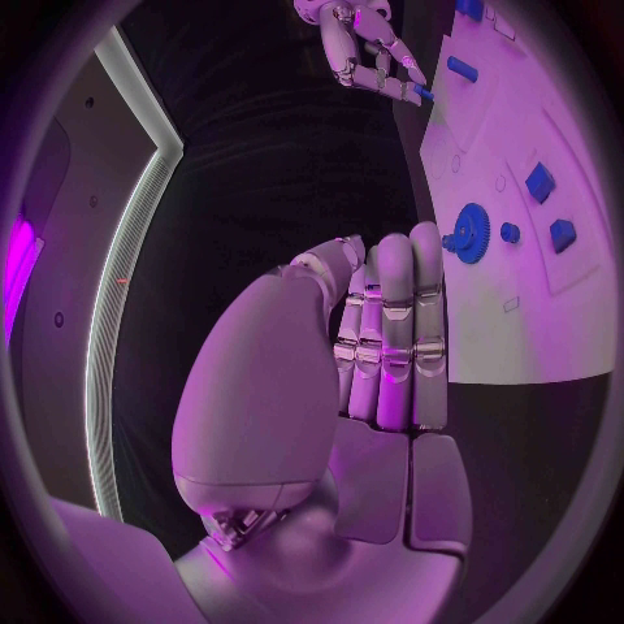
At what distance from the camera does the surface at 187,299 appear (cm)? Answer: Around 81.6 cm.
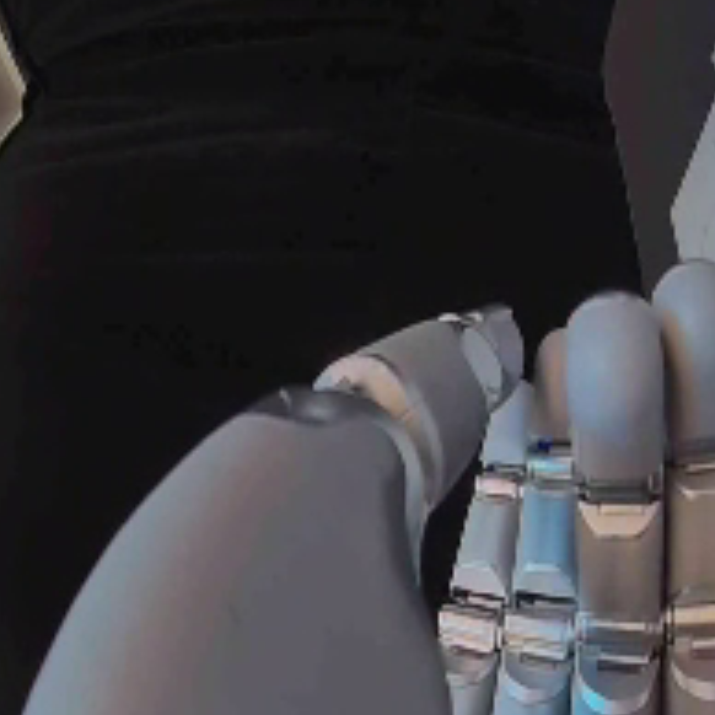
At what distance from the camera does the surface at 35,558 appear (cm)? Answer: Around 75.1 cm.
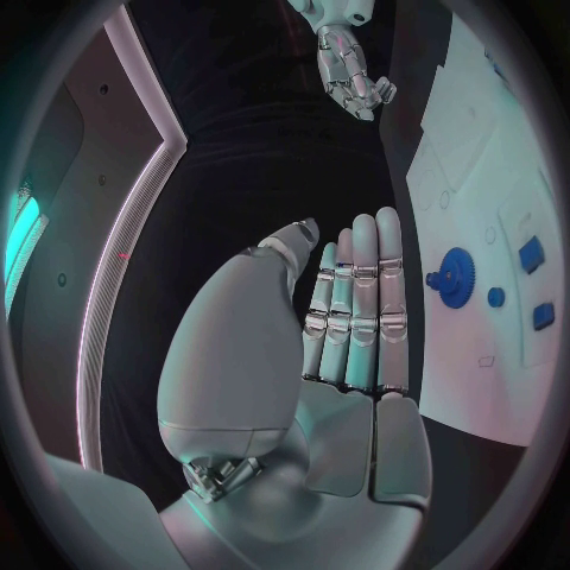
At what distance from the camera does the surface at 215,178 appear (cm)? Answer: Around 98.0 cm.
